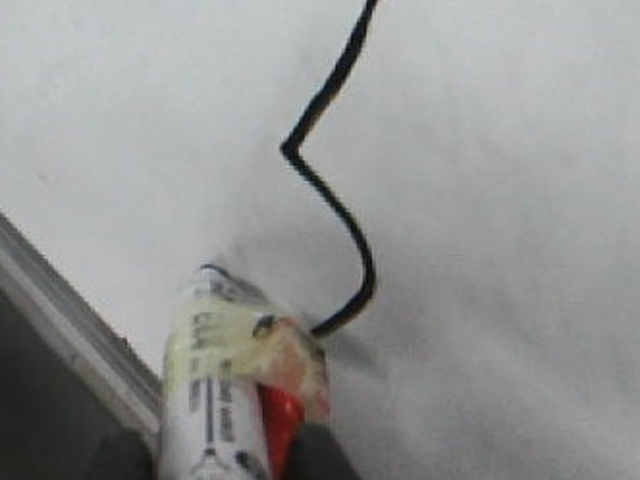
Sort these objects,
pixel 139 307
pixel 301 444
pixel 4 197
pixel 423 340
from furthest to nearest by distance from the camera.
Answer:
pixel 4 197, pixel 139 307, pixel 423 340, pixel 301 444

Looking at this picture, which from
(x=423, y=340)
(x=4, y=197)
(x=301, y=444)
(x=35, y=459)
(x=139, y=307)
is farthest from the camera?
(x=35, y=459)

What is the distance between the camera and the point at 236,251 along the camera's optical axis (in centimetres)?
22.0

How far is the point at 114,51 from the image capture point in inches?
8.97

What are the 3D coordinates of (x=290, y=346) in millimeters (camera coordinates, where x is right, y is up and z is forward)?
(-5, -16, 142)

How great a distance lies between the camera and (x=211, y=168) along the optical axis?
8.60 inches

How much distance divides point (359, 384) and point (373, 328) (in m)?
0.014

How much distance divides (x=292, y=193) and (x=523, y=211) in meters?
0.053

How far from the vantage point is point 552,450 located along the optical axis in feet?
0.602

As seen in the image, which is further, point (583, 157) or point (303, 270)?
point (303, 270)

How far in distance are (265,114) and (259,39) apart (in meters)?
0.016

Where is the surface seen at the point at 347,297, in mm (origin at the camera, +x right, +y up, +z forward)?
(6, -12, 204)

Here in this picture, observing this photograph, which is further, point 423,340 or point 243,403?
point 423,340

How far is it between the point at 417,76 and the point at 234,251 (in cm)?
6.4

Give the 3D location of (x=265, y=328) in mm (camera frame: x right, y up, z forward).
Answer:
(-8, -14, 144)

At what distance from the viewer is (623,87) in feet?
0.527

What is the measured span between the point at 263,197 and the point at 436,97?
4.9cm

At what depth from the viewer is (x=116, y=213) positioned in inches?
9.49

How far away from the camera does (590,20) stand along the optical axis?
0.161 m

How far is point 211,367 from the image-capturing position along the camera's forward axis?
131mm

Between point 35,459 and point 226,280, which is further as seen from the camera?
point 35,459

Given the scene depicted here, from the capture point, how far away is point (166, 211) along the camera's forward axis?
0.755 feet
